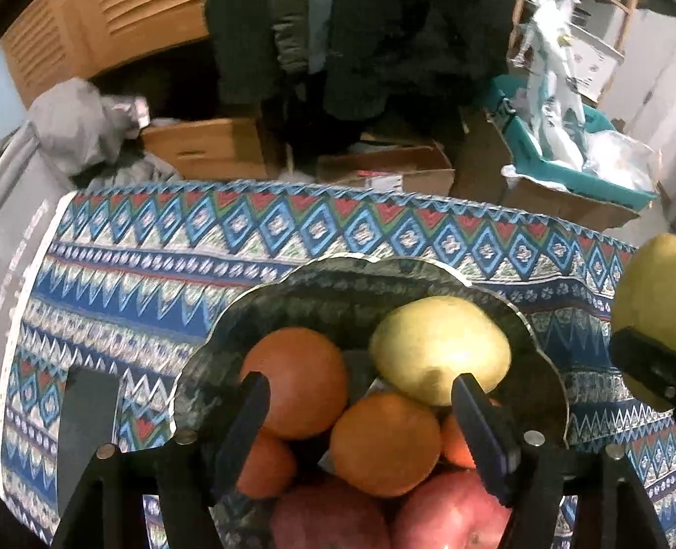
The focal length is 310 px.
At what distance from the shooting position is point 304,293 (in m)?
0.22

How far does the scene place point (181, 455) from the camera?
0.06 meters

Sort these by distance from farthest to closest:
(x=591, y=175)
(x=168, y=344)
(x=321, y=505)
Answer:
1. (x=591, y=175)
2. (x=168, y=344)
3. (x=321, y=505)

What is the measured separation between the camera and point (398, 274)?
0.21m

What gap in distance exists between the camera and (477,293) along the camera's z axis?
175 mm

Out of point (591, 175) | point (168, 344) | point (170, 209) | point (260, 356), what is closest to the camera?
point (260, 356)

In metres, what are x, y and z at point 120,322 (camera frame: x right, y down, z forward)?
(-0.193, 0.038, 0.218)

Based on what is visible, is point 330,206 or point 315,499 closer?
point 315,499

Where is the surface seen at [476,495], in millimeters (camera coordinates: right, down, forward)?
(68, 109, 110)

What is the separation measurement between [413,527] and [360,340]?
0.13 m

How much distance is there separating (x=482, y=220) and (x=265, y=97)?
0.38 m

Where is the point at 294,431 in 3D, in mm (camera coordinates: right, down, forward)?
(-26, 87, 153)

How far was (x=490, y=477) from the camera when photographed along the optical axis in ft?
0.20

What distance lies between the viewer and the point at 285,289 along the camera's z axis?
0.710 feet

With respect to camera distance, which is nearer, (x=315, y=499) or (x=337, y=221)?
(x=315, y=499)

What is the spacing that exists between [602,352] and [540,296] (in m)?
0.08

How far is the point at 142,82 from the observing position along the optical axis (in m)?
0.55

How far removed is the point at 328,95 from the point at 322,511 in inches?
17.90

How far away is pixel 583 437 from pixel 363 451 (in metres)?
0.17

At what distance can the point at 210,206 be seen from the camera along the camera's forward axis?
0.822 ft

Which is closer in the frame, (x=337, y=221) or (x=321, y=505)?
(x=321, y=505)

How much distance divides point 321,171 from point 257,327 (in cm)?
50.8

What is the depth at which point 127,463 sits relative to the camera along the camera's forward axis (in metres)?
0.06
